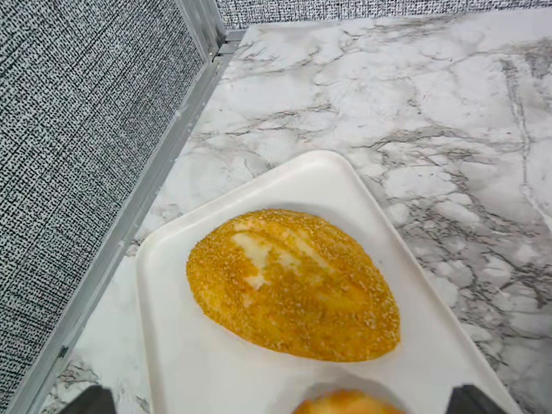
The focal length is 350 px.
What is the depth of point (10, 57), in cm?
32.3
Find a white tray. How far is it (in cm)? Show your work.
Pixel: (228, 389)
Opposite edges: (147, 360), (458, 322)
Size in the image = sqrt((458 - 147)^2 + (360 - 322)^2) = 313 px
True size: about 23.3 cm
Depth = focal length * true size / size in the image = 350 * 23.3 / 313 = 26.1 cm
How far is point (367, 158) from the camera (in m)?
0.340
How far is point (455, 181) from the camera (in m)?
0.304
